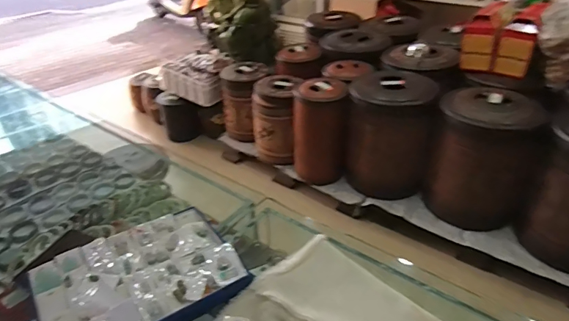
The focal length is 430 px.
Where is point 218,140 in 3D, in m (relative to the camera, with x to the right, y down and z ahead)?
(-0.432, -0.129, 2.755)

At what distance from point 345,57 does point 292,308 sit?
1842 mm

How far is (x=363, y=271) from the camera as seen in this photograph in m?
0.79

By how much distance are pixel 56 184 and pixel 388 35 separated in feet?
6.73

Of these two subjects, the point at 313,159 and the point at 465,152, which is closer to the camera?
the point at 465,152

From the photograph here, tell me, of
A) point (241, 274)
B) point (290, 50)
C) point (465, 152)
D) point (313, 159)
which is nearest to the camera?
point (241, 274)

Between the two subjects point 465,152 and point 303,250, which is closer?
point 303,250

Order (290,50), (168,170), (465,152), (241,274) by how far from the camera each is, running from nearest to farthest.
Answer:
1. (241,274)
2. (168,170)
3. (465,152)
4. (290,50)

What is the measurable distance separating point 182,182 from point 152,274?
0.97 metres

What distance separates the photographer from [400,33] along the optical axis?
2.61 meters

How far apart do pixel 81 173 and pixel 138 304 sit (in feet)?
2.30

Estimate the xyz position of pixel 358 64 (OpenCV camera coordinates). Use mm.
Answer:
(374, -497, 2259)

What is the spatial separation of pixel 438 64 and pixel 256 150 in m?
1.07

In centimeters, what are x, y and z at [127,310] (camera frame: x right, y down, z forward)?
(-26.5, 25.2, 70.2)

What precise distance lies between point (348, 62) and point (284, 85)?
357 millimetres

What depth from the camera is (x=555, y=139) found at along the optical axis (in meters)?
1.63

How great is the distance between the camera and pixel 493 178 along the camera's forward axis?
183.8 cm

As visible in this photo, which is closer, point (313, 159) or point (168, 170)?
point (168, 170)

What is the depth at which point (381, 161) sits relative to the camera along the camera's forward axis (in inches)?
83.25

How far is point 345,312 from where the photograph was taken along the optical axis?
729 millimetres

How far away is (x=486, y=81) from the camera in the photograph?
2.08 metres

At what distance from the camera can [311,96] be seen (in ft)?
6.89

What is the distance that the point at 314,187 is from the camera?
2.33 metres
